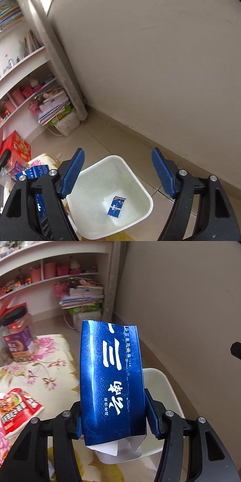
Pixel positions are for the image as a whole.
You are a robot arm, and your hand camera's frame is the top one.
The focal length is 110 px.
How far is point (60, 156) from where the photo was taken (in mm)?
760

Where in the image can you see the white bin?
(144,207)

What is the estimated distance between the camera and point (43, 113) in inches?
29.67

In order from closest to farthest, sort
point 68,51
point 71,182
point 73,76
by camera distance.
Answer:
1. point 71,182
2. point 68,51
3. point 73,76

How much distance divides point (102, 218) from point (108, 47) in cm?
68.6

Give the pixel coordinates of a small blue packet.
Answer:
(116, 206)

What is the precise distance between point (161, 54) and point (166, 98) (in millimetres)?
142

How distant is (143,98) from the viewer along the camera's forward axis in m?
0.428

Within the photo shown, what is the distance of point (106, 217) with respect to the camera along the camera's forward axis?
349 millimetres

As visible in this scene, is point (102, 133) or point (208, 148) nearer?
point (208, 148)

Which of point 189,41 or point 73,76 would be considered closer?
point 189,41

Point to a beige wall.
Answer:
(174, 74)

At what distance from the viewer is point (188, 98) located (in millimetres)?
273

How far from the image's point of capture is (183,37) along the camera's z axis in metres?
0.176

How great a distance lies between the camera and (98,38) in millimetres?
378

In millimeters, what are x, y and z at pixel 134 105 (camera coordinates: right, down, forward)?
(61, -69, 501)

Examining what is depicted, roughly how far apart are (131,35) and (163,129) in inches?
14.44

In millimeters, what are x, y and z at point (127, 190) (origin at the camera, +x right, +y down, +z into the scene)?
(32, 289, 405)

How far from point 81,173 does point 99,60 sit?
1.571 ft

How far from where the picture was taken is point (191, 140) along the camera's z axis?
34.8cm

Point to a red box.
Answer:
(15,148)
